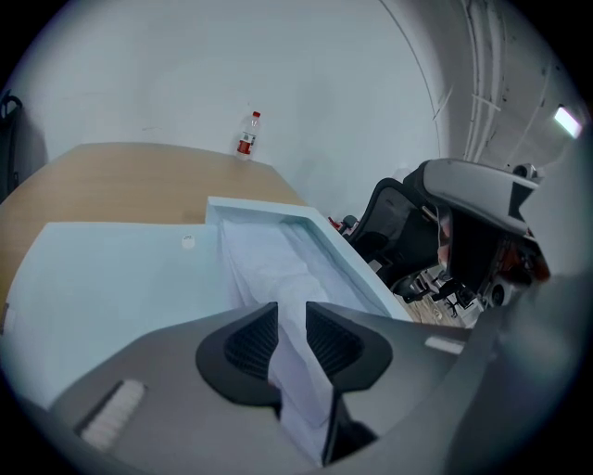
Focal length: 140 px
Work out how far the white paper located at <277, 277> is from the spot at pixel <325, 187>.
A. 967 millimetres B. 1458 millimetres C. 642 millimetres D. 426 millimetres
Answer: A
Give the range difference of the spot at pixel <389, 210> relative to the spot at pixel <384, 298>.
A. 411 millimetres B. 845 millimetres
Answer: A
Next, the distance between the spot at pixel <389, 210> and the spot at pixel <294, 134>.
A. 1048 millimetres B. 627 millimetres
Answer: B
What's the range from the camera to the white paper located at <277, 277>?
A. 298 millimetres B. 96 millimetres C. 205 millimetres D. 140 millimetres
Answer: C
